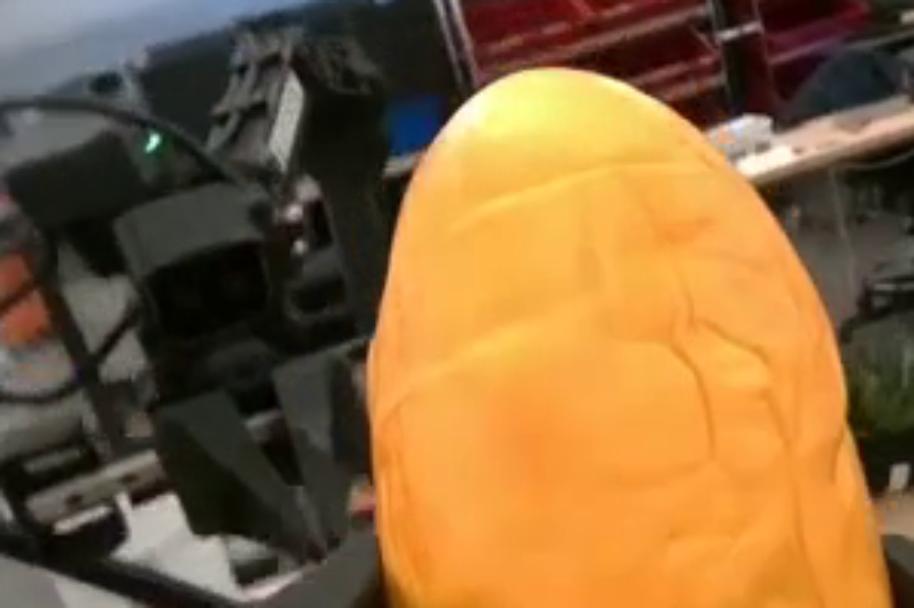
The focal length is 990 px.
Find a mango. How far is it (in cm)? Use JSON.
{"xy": [634, 511], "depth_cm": 8.4}
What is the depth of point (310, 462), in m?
0.340
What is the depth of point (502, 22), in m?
4.358
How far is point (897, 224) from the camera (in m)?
3.742
